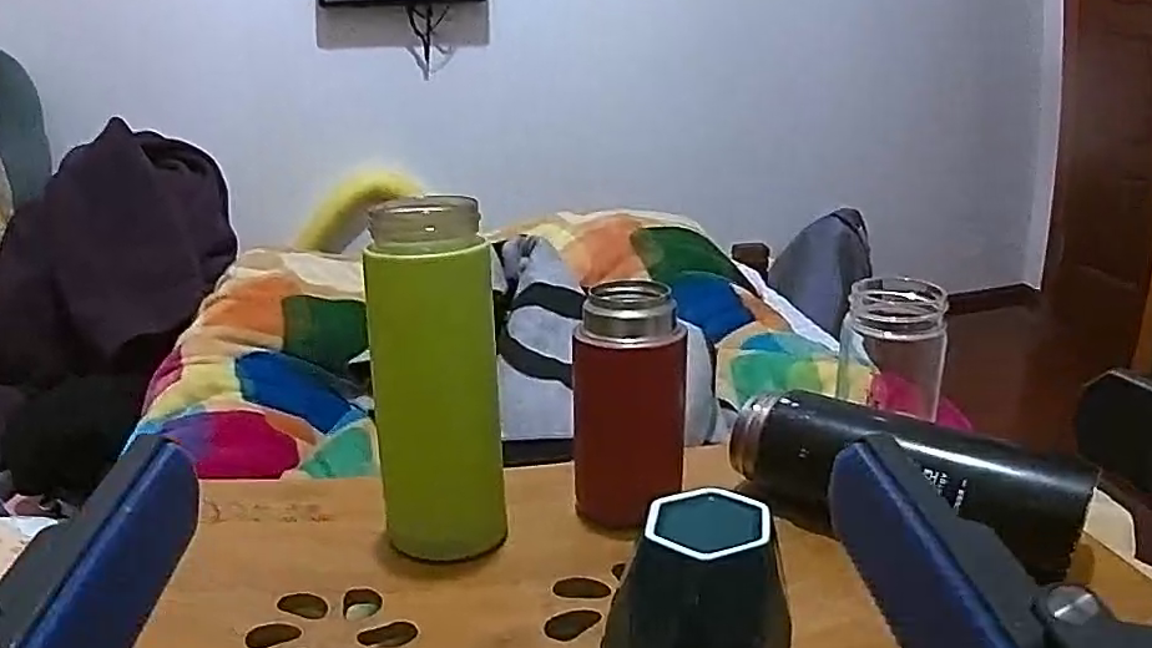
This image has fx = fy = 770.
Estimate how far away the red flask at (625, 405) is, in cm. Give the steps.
Actual size ~ 6.1 cm
Endpoints: (574, 405), (687, 405)
Size in pixels = 687 - 574 = 113 px
Distance = focal length * actual size / size in pixels = 770 * 6.1 / 113 = 41.6 cm
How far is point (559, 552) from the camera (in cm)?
37.6
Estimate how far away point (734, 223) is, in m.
2.076
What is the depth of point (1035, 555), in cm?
28.0
